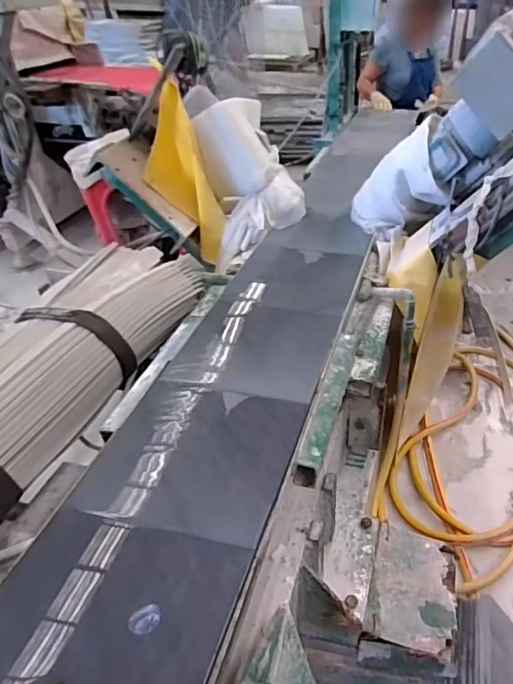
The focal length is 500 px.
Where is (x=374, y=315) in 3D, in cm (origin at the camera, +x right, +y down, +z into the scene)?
(30.3, -5.9, 122.1)

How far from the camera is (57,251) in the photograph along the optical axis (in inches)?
101.92

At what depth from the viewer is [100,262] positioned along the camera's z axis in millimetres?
1447

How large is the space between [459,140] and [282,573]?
1.14m

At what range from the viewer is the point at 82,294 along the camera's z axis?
4.325ft

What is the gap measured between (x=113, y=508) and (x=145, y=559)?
109mm

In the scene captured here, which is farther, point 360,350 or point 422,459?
point 422,459

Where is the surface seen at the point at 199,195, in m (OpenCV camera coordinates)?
(-0.142, -0.402, 1.511)

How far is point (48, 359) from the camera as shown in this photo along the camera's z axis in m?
1.15

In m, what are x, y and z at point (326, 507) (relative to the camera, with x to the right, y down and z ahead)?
(0.145, 0.334, 0.953)

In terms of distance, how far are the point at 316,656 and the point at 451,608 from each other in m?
0.30

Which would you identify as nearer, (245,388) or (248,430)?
(248,430)

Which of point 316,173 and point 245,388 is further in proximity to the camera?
point 316,173

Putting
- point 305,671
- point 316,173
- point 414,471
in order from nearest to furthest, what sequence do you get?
point 305,671
point 414,471
point 316,173

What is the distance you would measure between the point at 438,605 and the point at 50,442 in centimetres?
88.2

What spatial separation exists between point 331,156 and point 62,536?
1.78 m

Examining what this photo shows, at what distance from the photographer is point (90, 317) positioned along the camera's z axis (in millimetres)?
1200

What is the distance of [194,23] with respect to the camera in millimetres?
2184

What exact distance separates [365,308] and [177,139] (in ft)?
2.36

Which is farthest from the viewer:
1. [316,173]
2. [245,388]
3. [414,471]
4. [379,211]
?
[316,173]

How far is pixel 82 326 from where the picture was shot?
1.19m

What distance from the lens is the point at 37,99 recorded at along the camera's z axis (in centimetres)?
262.4

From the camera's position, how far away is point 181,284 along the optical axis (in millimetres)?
1348
